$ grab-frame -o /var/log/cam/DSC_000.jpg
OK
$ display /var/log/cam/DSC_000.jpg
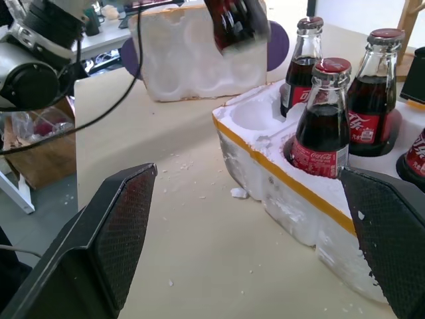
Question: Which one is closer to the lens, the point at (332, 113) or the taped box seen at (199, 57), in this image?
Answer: point at (332, 113)

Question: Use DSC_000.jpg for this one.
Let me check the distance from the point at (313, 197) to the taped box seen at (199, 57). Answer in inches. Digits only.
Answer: 15

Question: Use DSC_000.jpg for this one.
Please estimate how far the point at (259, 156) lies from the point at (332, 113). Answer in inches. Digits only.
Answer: 3

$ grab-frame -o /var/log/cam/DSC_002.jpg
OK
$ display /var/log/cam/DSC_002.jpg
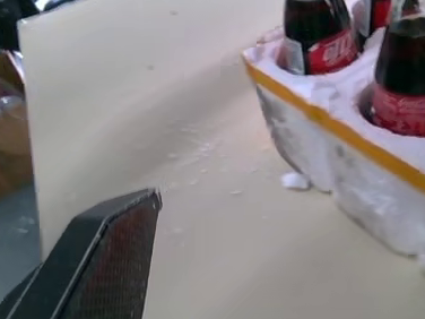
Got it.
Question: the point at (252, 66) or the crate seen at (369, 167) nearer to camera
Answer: crate seen at (369, 167)

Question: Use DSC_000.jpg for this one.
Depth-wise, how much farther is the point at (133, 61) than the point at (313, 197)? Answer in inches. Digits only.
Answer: 12

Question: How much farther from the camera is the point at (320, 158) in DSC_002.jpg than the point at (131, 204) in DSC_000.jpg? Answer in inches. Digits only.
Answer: 9

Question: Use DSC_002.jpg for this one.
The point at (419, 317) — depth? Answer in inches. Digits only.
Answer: 10

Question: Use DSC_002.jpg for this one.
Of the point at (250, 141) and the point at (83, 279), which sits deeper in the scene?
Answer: point at (250, 141)

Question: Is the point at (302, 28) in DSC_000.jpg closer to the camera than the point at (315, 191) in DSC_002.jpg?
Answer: yes

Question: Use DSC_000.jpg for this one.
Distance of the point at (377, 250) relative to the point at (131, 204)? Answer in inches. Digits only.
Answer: 3

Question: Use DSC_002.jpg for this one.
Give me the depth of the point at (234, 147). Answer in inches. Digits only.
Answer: 17

